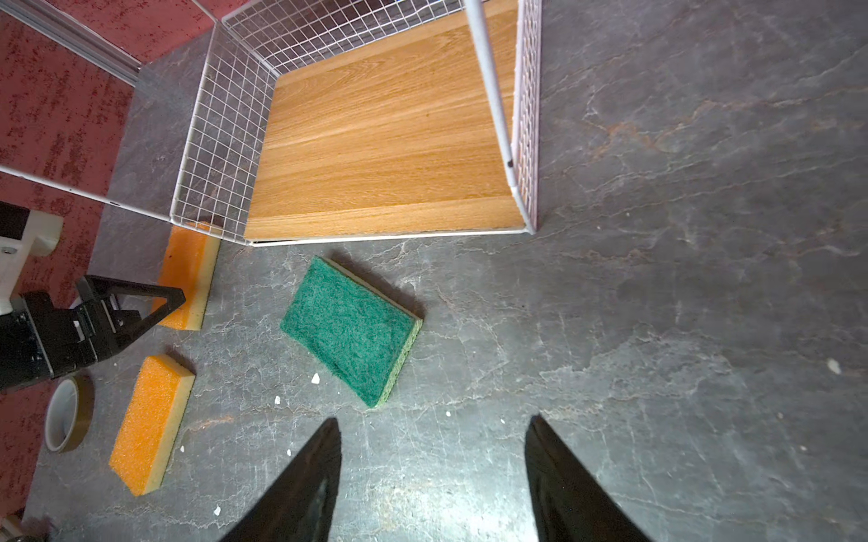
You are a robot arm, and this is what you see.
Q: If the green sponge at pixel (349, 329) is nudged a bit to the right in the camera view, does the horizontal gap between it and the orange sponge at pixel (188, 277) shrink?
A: no
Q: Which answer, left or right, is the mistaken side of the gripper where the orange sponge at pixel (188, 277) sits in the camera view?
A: right
